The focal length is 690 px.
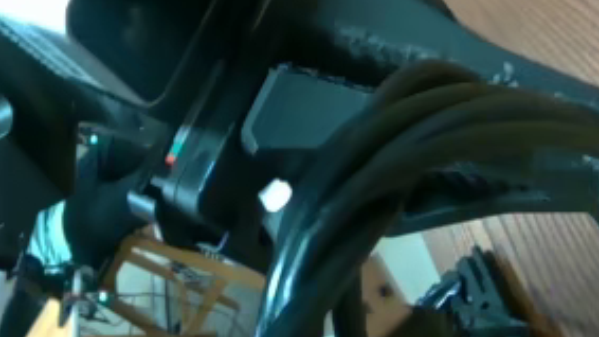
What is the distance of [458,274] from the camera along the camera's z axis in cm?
59.4

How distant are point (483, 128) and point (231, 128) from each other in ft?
0.218

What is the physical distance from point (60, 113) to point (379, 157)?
0.181 meters

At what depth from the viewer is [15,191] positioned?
0.243 metres

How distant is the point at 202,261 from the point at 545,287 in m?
1.703

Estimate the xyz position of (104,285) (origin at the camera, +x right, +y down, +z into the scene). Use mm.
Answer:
(-582, 347, 2005)

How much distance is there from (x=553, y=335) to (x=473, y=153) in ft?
1.516

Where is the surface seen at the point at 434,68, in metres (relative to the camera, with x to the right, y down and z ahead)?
(0.024, -0.018, 0.125)

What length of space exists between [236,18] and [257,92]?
0.80 inches

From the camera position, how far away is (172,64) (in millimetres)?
153

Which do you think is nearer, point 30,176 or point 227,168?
point 227,168

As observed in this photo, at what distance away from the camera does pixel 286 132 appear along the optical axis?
155mm

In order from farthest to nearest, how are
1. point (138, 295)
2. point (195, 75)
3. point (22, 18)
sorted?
point (138, 295) → point (195, 75) → point (22, 18)

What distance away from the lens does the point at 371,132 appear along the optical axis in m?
0.104

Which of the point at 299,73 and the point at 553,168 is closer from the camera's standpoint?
the point at 553,168

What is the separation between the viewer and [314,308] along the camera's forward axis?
0.090 m

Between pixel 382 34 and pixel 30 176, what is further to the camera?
pixel 30 176

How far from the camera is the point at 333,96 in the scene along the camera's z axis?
15.5 cm

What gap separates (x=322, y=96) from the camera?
15.6cm

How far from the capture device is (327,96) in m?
0.155

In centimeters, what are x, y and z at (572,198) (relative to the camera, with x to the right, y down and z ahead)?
(5.7, 0.6, 14.9)

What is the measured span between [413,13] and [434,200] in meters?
0.047

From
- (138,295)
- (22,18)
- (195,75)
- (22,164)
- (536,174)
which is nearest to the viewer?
(22,18)
